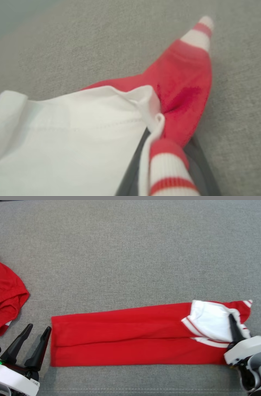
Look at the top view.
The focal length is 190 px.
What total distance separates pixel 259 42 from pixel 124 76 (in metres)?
0.081

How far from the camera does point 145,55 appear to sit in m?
0.128

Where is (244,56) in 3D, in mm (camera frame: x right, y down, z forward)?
(59, -22, 91)

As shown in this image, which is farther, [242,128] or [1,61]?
[1,61]

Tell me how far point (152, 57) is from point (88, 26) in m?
0.100

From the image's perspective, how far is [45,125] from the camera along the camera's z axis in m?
0.137

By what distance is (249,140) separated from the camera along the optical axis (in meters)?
0.071

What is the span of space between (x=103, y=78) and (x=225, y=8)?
3.68 inches

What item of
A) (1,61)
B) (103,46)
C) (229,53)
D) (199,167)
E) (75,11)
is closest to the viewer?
(199,167)

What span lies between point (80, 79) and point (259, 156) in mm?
127

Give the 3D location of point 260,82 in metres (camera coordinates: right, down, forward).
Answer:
(0.060, -0.008, 0.080)

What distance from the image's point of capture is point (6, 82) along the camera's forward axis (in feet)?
0.735

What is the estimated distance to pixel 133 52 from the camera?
137 mm

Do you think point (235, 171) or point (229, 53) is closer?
point (235, 171)

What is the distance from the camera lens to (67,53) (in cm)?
18.7

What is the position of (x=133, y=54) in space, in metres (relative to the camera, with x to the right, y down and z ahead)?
(0.002, -0.030, 0.135)

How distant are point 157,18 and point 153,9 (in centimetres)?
1.5

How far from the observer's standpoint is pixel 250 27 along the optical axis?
98 millimetres

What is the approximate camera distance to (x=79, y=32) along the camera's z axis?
7.92 inches

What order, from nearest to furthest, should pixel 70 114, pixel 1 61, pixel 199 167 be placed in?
1. pixel 199 167
2. pixel 70 114
3. pixel 1 61

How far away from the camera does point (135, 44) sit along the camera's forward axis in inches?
5.53

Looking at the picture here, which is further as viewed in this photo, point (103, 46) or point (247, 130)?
point (103, 46)

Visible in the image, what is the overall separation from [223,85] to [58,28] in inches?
8.41
